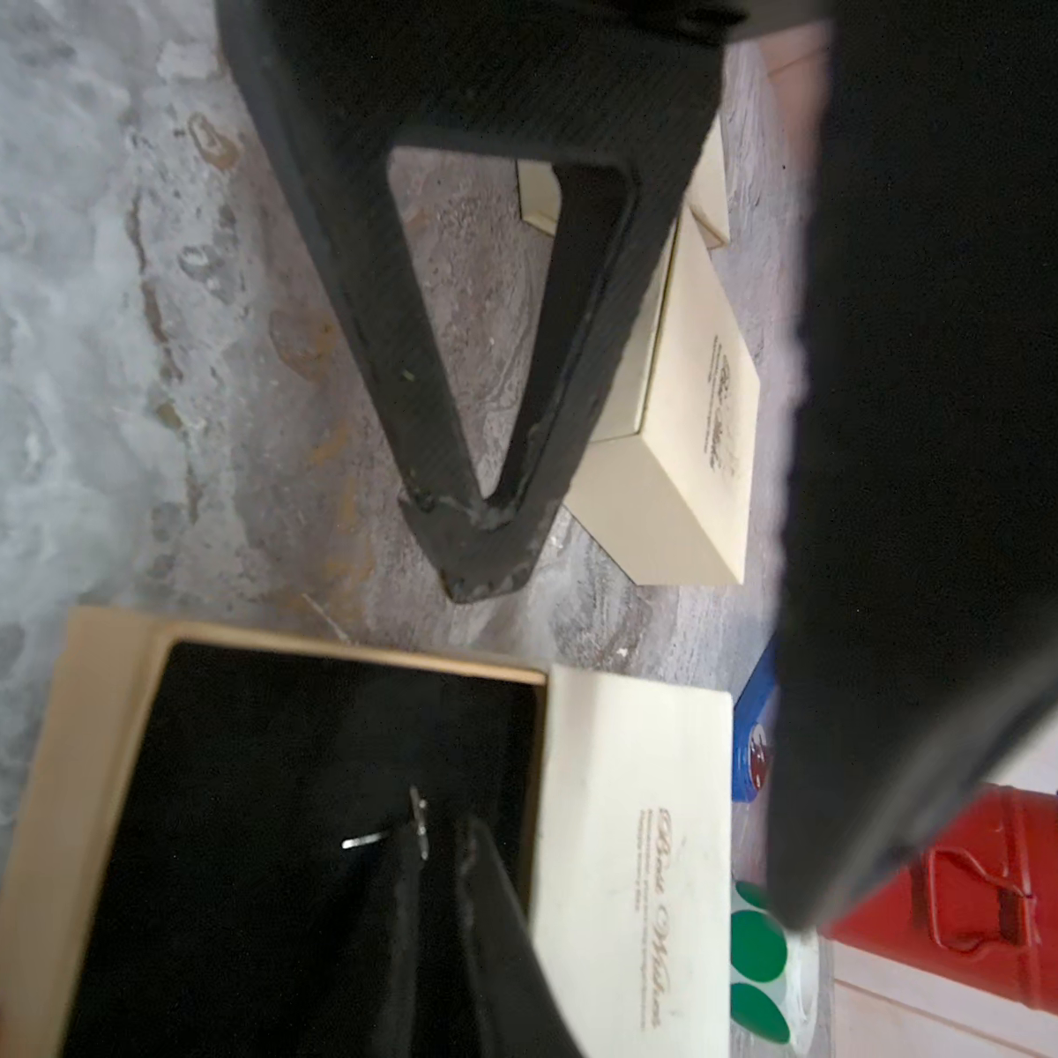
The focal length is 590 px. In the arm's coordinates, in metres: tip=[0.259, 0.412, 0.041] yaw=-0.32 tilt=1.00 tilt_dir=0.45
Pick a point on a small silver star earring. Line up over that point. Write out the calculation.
Small silver star earring: at (417, 819)
Going straight down, the gripper lands at: (436, 855)
Error right in the picture ≈ -0.007 m
Error up in the picture ≈ 0.007 m
Picture right, in the arm's axes = (cos(yaw), sin(yaw)) = (cos(-0.32), sin(-0.32)) = (0.949, -0.315)
Picture up, in the arm's axes = (-sin(yaw), cos(yaw)) = (0.315, 0.949)
Move = error right * picture right + error up * picture up = -0.007 * (0.949, -0.315) + 0.007 * (0.315, 0.949) = (-0.004, 0.009) m
Target = tip + move = (0.259, 0.412) + (-0.004, 0.009) = (0.255, 0.421) m
Length of the move = sqrt((-0.004)^2 + 0.009^2) = 0.010 m
Already lined up (within 0.02 m)? 0.010 < 0.02, so yes
